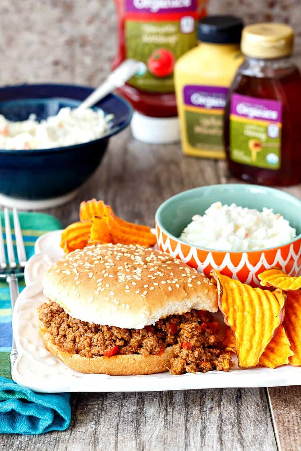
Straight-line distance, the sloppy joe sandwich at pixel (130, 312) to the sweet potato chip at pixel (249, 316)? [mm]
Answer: about 74 mm
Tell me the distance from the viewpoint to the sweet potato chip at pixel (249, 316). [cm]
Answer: about 56.6 cm
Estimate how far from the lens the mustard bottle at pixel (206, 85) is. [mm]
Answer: about 874 mm
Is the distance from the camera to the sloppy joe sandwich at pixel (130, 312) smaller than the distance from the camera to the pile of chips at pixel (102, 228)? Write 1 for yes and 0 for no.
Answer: 1
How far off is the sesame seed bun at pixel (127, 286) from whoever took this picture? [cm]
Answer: about 56.8 cm
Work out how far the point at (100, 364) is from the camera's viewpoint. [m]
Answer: about 0.554 m
